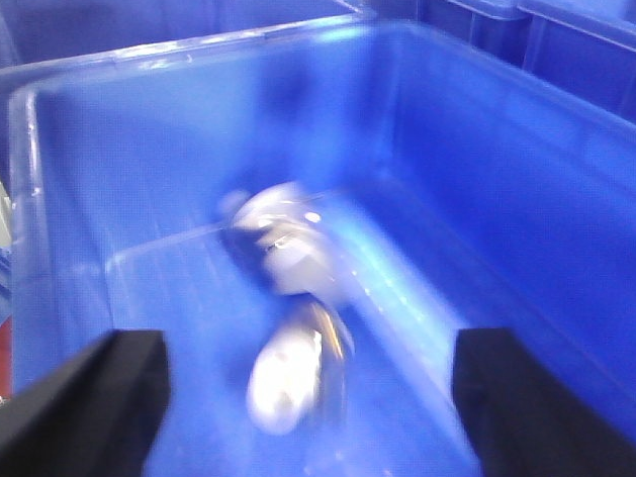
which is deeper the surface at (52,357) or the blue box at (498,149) The blue box at (498,149) is the more distant one.
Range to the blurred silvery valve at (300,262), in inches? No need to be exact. Roughly 16 in from the viewpoint.
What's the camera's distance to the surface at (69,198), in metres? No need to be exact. Around 0.32 m.
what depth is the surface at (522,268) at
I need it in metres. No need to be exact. Roughly 0.39 m.
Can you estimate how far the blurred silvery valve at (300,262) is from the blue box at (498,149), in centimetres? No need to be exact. I'd say 17 cm.
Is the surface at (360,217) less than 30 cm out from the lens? nope
